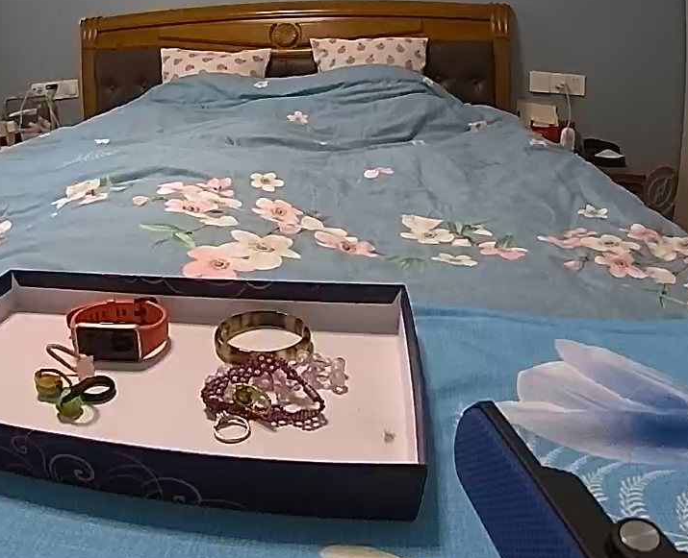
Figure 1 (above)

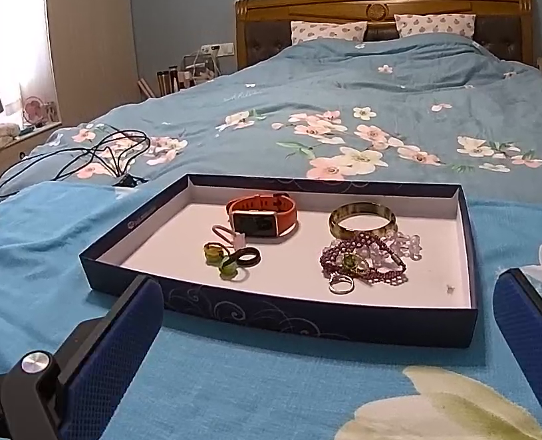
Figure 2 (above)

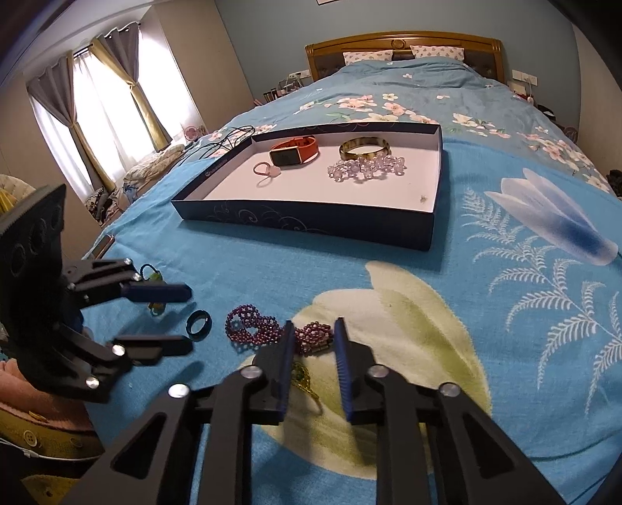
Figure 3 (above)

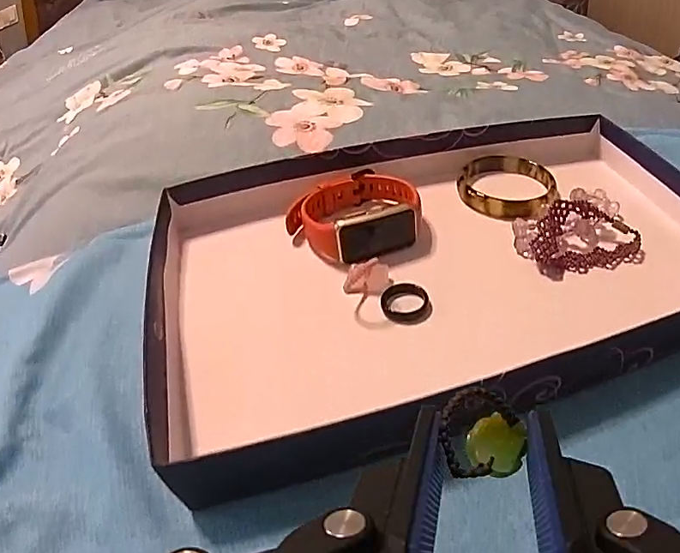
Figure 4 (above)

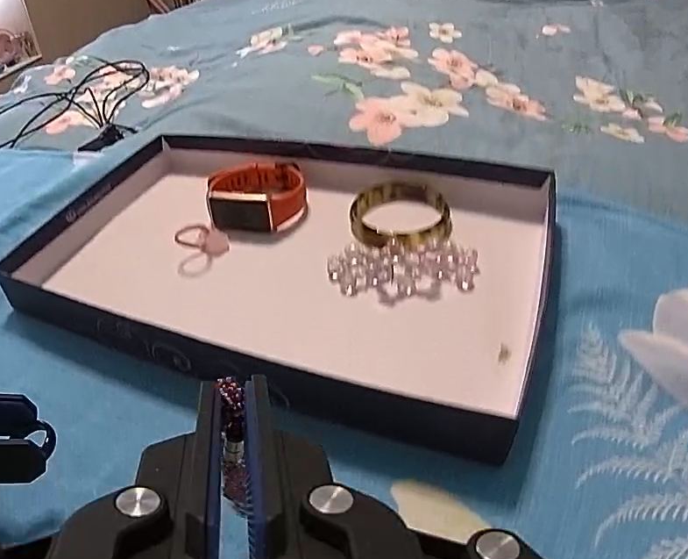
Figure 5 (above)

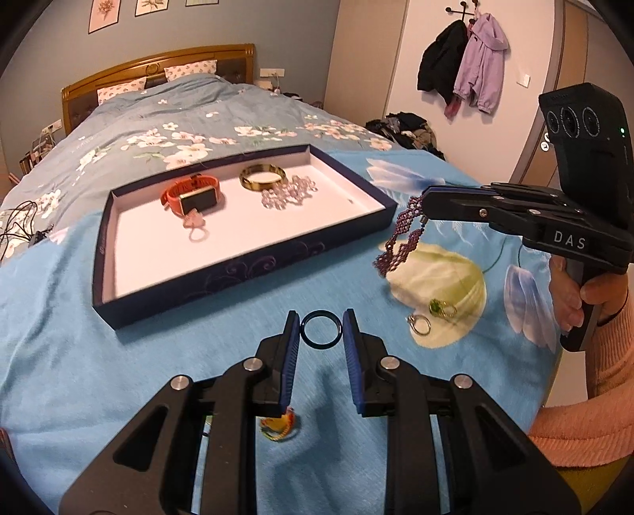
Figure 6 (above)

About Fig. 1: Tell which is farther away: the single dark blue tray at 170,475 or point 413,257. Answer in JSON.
{"estimate": "point 413,257"}
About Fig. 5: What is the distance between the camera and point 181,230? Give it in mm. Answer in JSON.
{"estimate_mm": 346}
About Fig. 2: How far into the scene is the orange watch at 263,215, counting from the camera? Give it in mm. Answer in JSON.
{"estimate_mm": 367}
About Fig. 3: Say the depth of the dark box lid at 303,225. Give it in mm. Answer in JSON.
{"estimate_mm": 187}
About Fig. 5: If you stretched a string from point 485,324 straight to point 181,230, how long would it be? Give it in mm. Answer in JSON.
{"estimate_mm": 206}
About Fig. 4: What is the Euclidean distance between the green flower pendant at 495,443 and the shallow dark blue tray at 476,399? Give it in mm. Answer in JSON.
{"estimate_mm": 11}
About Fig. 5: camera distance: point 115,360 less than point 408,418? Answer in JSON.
{"estimate": false}
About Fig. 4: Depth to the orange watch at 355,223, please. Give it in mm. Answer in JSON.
{"estimate_mm": 260}
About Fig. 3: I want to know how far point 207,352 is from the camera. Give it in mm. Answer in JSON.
{"estimate_mm": 142}
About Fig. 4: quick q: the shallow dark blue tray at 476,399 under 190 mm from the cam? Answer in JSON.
{"estimate": true}
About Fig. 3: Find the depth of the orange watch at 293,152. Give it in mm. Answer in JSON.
{"estimate_mm": 269}
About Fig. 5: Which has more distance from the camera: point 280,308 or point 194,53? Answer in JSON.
{"estimate": "point 194,53"}
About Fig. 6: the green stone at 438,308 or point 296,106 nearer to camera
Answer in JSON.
{"estimate": "green stone at 438,308"}
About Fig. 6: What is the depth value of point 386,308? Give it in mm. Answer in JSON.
{"estimate_mm": 192}
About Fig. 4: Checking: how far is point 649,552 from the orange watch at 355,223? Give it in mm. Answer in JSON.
{"estimate_mm": 213}
